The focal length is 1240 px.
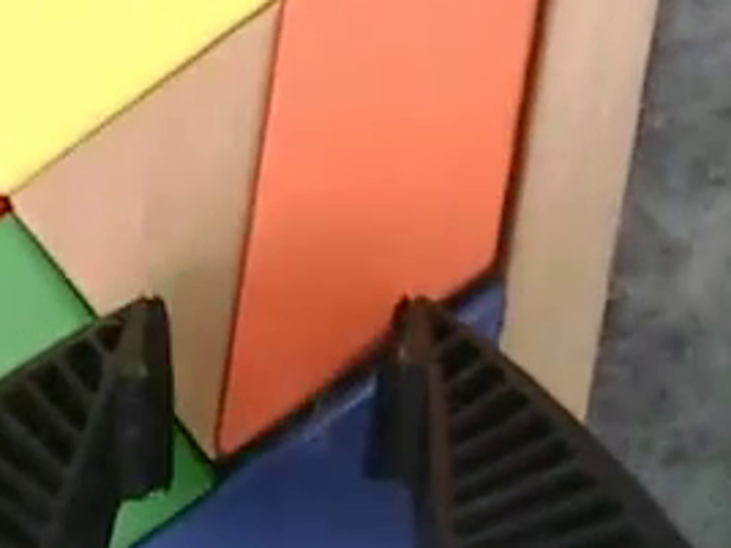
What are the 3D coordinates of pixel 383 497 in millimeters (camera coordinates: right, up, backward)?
(2, -23, -134)

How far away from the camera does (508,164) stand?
0.421ft

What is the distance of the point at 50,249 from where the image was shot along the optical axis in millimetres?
125

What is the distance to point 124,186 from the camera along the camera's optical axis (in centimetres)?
12.5

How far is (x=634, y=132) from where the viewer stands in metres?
0.13

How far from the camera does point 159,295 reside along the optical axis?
0.13 meters

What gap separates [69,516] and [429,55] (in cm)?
5.7

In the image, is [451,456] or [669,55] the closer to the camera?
[451,456]

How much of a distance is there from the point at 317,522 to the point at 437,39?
0.05 metres

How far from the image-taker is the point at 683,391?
0.14 meters

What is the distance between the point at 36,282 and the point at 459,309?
0.143ft

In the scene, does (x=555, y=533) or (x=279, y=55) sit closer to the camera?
(x=555, y=533)

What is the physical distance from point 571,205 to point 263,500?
0.145 ft

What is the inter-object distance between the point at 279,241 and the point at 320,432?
20 mm

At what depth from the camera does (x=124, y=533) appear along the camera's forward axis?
0.13 metres

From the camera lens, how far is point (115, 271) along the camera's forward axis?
126 mm

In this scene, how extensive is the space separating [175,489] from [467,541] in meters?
0.04

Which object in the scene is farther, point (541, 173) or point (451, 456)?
point (541, 173)

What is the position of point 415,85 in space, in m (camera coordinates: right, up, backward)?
(0.005, 0.019, -0.126)

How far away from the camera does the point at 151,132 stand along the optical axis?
0.12 meters

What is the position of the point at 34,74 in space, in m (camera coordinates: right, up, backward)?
(-0.033, 0.020, -0.122)
